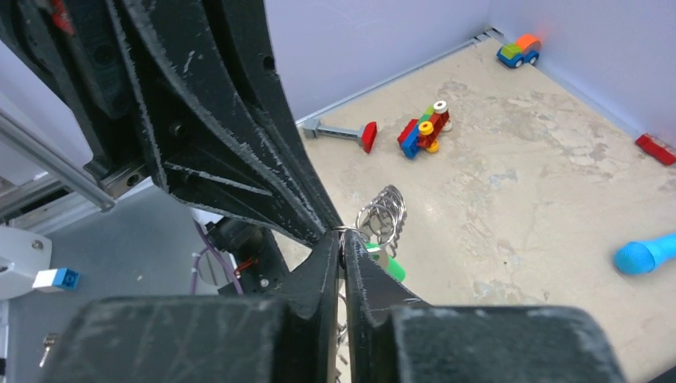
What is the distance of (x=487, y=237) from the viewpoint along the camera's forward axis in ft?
1.981

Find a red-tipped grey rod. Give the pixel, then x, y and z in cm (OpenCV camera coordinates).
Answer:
(343, 132), at (-0.3, -14.0, 75.5)

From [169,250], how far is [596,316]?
74.0cm

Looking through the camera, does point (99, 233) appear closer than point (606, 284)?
No

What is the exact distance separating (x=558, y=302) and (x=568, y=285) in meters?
0.036

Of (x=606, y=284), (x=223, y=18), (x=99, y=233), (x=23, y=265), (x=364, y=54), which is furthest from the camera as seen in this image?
(x=364, y=54)

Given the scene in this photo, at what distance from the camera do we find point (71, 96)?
0.385ft

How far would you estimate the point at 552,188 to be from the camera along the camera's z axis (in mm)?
636

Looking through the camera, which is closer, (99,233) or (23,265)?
(23,265)

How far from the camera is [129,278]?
0.651 m

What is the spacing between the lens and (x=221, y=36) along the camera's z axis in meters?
0.118

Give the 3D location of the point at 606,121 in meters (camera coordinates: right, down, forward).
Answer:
(0.532, -0.152, 0.696)

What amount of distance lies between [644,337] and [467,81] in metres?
0.583

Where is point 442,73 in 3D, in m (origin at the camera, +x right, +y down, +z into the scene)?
(0.235, -0.297, 0.832)

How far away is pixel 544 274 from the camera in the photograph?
1.829ft

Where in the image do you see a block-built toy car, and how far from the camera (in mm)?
(424, 128), 680 mm

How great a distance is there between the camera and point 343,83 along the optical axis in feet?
2.790

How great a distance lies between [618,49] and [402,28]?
0.432 metres

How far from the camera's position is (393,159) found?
71.9cm
